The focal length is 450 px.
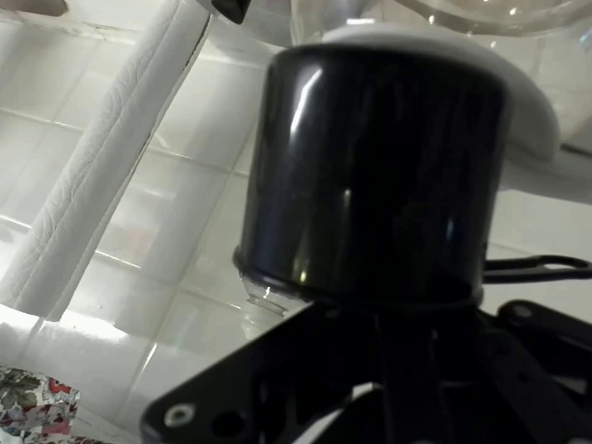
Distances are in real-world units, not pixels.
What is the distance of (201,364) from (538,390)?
0.992 feet

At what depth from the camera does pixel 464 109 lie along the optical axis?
0.339 feet

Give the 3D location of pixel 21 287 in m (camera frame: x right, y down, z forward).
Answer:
(-0.182, 0.044, 0.309)

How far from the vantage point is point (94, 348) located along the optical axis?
37.8 cm

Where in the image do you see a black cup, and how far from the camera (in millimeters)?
[376,172], 103 millimeters

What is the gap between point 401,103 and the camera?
0.101m

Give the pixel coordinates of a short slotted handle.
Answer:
[539,269]

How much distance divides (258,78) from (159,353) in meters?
0.256

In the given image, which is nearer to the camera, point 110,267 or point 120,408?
point 120,408

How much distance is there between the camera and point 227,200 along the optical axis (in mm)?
391

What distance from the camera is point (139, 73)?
1.132 feet

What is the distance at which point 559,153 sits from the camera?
157 mm

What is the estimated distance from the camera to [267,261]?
0.112 meters

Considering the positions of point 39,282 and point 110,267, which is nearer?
point 39,282

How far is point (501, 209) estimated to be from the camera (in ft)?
1.078

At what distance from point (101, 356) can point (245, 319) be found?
0.502ft

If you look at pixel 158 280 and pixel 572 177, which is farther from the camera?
pixel 158 280

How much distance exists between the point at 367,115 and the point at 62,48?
509 millimetres

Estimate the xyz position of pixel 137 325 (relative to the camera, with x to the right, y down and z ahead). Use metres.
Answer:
(-0.129, 0.084, 0.375)
